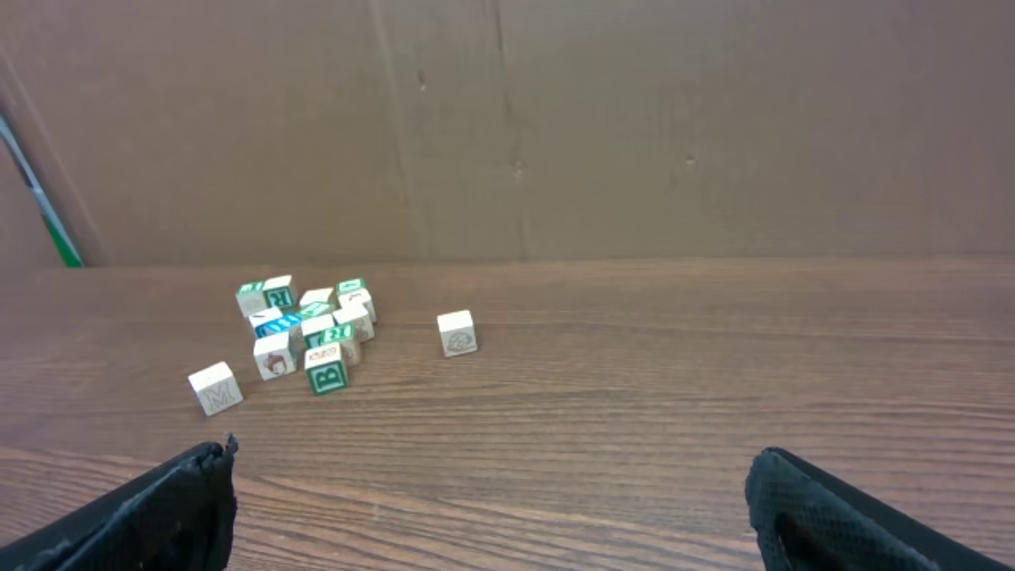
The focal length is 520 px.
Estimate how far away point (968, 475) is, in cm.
29.1
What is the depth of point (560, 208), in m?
0.616
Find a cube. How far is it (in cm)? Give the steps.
Pixel: (213, 381)
Edges: (206, 369), (226, 408)
Apparent size = sqrt((226 - 206)**2 + (408 - 369)**2) = 44 px
Real size ~ 3.8 cm
Depth = focal length * real size / apparent size = 520 * 3.8 / 44 = 44.9 cm
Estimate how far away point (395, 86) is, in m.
0.602
